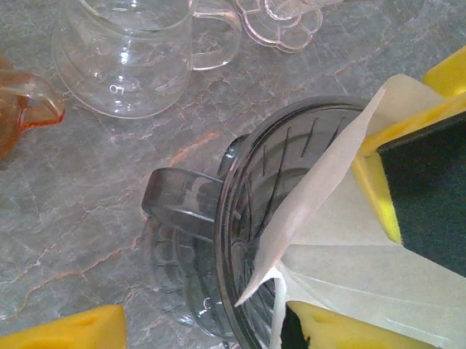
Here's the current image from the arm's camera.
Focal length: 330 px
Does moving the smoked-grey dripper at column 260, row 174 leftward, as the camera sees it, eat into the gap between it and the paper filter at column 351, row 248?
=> no
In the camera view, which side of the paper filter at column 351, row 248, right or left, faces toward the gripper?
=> left
